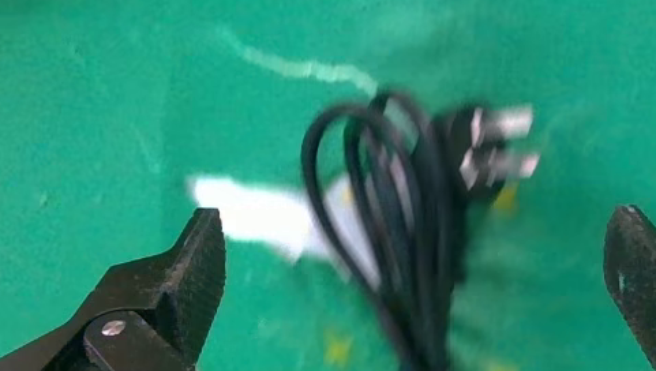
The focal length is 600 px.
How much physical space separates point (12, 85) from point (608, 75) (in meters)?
0.287

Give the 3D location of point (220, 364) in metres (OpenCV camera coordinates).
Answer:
(-0.049, 0.082, 0.275)

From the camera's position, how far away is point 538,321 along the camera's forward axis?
0.750 ft

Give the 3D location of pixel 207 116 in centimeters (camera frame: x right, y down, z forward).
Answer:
(-5.5, -3.2, 28.1)

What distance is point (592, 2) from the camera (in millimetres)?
226

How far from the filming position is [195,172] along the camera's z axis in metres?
0.282

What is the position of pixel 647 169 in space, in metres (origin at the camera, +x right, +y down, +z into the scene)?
(0.122, -0.006, 0.217)

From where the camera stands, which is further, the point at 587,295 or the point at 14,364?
the point at 587,295

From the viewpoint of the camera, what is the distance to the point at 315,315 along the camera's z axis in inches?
10.25

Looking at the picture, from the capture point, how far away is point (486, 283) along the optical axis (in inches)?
9.29

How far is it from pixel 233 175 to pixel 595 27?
0.166 metres

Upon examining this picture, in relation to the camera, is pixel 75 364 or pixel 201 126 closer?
pixel 75 364

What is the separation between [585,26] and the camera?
0.743 feet

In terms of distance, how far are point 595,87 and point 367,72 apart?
0.093 metres

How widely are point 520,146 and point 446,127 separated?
1.20 inches

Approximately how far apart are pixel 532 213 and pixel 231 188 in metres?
0.133

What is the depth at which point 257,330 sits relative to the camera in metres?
0.269

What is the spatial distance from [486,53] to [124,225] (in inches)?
7.33

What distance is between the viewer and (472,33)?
0.792 feet

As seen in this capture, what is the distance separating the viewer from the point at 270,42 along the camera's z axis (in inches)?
10.69
